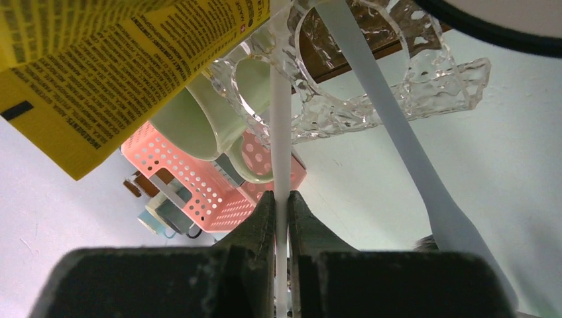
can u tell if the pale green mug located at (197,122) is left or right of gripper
left
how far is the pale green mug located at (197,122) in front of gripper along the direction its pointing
70 millimeters
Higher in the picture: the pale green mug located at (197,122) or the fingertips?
the pale green mug located at (197,122)
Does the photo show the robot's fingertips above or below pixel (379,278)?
above
